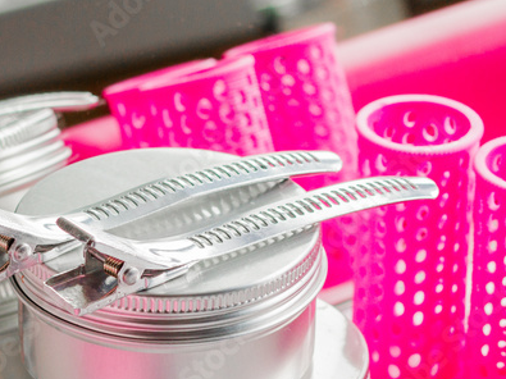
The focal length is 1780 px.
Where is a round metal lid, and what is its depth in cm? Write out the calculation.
Pixel: (169, 223)
Opposite edges: (18, 208), (318, 272)
Span in the image = sqrt((318 - 18)**2 + (272 - 208)**2) = 307 px
Physical span ~ 7.0 cm
Distance = focal length * physical span / span in the image = 1780 * 7.0 / 307 = 40.6 cm
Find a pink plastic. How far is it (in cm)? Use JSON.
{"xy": [415, 241], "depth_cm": 46.6}
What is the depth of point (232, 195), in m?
0.422
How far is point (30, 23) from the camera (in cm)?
46.5
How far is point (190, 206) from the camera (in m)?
0.416
